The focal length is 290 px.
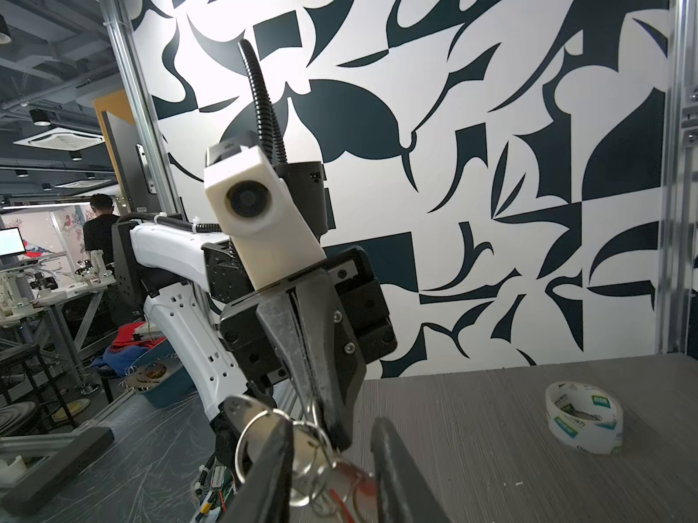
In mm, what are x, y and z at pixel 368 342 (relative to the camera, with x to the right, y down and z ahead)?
(12, 50, 194)

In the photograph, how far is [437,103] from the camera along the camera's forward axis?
592mm

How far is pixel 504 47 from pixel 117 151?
2.691 ft

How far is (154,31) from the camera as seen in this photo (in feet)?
2.067

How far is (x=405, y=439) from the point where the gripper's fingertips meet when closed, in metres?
0.472

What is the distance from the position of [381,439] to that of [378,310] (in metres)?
0.120

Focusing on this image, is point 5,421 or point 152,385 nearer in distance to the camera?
point 152,385

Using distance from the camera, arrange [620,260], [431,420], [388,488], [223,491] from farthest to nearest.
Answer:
1. [620,260]
2. [431,420]
3. [223,491]
4. [388,488]

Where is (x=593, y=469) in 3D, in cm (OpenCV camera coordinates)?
(32.2, 25.7, 40.1)

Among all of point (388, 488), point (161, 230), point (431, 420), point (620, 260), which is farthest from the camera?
point (620, 260)

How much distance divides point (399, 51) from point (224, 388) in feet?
2.090

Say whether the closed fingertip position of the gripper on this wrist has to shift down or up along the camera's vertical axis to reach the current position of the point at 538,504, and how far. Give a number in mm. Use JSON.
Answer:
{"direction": "down", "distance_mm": 230}

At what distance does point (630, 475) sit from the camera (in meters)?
0.388

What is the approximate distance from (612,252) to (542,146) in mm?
246

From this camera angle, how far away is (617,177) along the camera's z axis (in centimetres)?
58.4

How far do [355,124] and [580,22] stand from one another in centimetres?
41.5

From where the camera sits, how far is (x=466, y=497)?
1.288ft

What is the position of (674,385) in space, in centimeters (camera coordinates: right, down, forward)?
(53.4, 19.1, 51.1)

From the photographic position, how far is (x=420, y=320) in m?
0.704

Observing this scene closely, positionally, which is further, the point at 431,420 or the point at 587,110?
the point at 587,110

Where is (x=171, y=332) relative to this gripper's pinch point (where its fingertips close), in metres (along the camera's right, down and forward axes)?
(-0.256, 0.046, 0.325)

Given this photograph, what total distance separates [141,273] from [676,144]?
0.911 m

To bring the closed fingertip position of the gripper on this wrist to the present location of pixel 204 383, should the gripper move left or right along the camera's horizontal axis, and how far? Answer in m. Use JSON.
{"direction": "left", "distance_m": 0.199}

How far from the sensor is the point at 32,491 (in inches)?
18.81

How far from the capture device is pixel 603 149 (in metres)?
0.576

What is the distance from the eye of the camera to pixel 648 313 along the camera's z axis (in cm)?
63.0

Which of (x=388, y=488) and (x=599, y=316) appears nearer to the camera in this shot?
(x=388, y=488)
